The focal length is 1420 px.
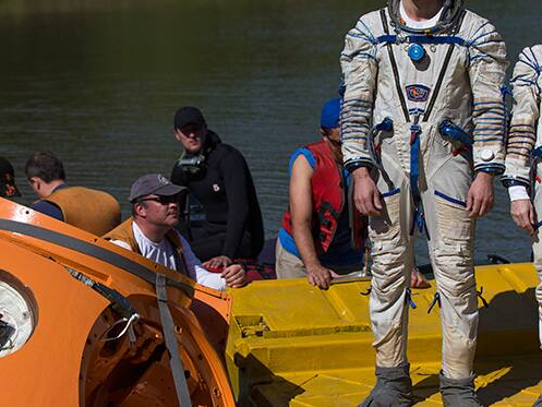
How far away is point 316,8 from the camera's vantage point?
1326 inches

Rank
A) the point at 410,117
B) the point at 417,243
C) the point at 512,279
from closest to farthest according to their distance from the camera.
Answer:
the point at 410,117
the point at 512,279
the point at 417,243

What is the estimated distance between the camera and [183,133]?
9280mm

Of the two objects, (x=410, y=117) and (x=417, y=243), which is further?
(x=417, y=243)

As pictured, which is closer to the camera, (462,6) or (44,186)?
(462,6)

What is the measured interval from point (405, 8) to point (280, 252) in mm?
2867

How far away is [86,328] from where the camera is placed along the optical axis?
541 centimetres

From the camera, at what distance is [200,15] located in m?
33.2

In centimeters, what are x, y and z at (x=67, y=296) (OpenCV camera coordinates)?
(-78, 35, 544)

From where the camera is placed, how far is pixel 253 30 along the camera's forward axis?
29.4 meters

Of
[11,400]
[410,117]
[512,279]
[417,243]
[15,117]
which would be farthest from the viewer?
[15,117]

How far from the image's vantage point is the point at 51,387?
5223 millimetres

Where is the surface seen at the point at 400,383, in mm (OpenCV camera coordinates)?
(597, 828, 6511)

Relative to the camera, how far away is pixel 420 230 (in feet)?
20.7

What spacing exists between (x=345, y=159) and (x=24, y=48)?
73.5ft

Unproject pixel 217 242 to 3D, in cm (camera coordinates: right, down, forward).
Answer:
(-36, 26, 949)

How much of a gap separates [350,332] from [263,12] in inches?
1053

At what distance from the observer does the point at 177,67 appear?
78.8 feet

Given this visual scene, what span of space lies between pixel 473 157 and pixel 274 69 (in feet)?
55.8

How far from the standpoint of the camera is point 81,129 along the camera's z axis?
1848cm

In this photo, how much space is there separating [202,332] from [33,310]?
874 mm

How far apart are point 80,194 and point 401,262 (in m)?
2.74

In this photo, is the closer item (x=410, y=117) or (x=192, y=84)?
(x=410, y=117)
